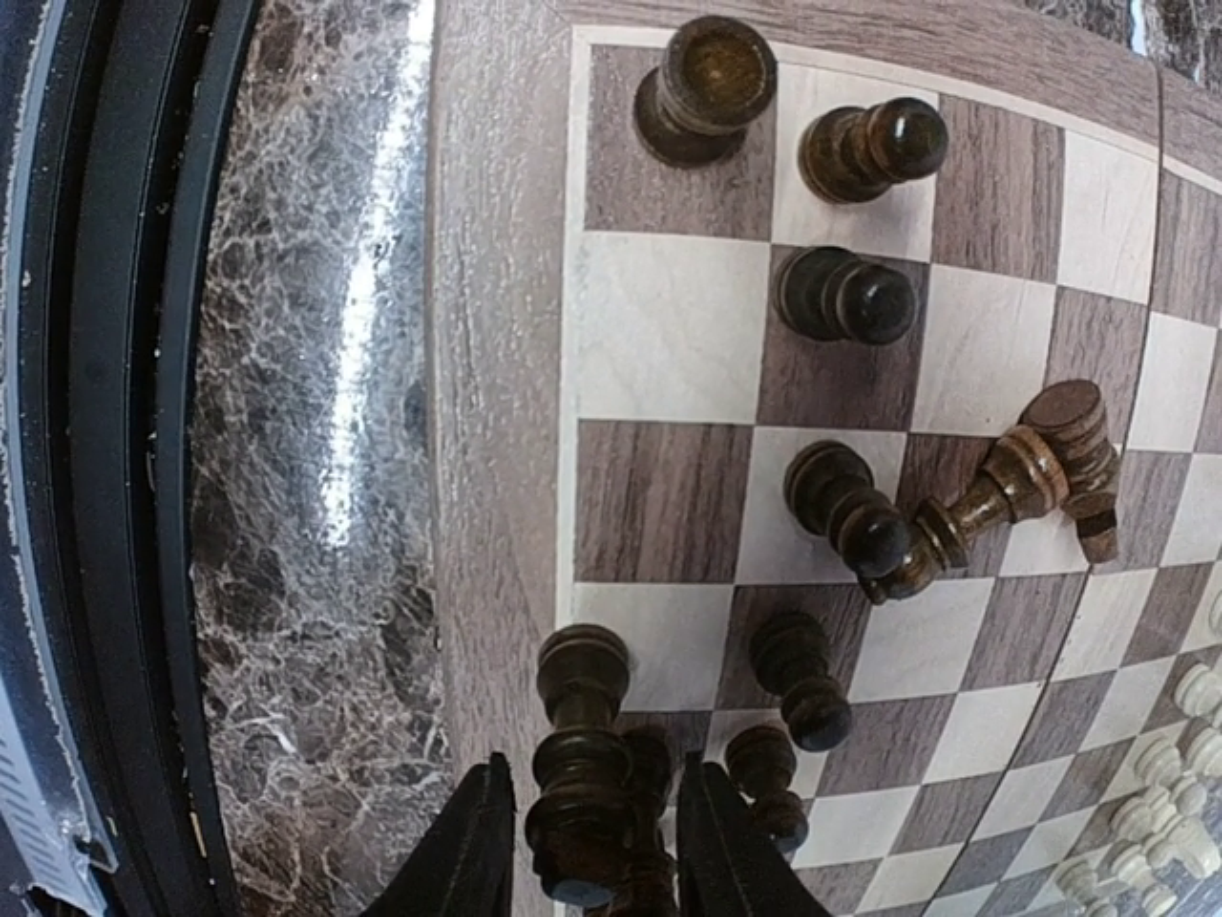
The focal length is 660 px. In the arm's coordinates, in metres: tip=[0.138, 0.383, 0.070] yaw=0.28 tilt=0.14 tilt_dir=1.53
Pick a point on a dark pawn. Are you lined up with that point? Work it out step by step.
Dark pawn: at (860, 151)
Spot straight below the gripper: (595, 792)
Error right in the image ≈ 0.036 m
Error up in the image ≈ 0.094 m
Image right, in the arm's axes = (cos(yaw), sin(yaw)) = (cos(0.28), sin(0.28)) = (0.961, 0.276)
Image up, in the arm's axes = (-sin(yaw), cos(yaw)) = (-0.276, 0.961)
Move = error right × image right + error up × image up = 0.036 × (0.961, 0.276) + 0.094 × (-0.276, 0.961) = (0.009, 0.100) m
New position = tip + move = (0.138, 0.383) + (0.009, 0.100) = (0.147, 0.483) m
Distance to move = √(0.009² + 0.100²) = 0.100 m
Lined up (within 0.02 m)? 0.100 ≥ 0.02, so no
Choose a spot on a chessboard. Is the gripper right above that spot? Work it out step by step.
Chessboard: at (1007, 688)
Spot straight below the gripper: (595, 792)
Error right in the image ≈ 0.101 m
Error up in the image ≈ -0.015 m, ignoring height (the point only appears above the landing spot because of the viewpoint)
Image right, in the arm's axes = (cos(yaw), sin(yaw)) = (cos(0.28), sin(0.28)) = (0.961, 0.276)
Image up, in the arm's axes = (-sin(yaw), cos(yaw)) = (-0.276, 0.961)
Move = error right × image right + error up × image up = 0.101 × (0.961, 0.276) + (-0.015) × (-0.276, 0.961) = (0.101, 0.013) m
New position = tip + move = (0.138, 0.383) + (0.101, 0.013) = (0.239, 0.396) m
Distance to move = √(0.101² + 0.013²) = 0.102 m
Lined up (within 0.02 m)? 0.102 ≥ 0.02, so no
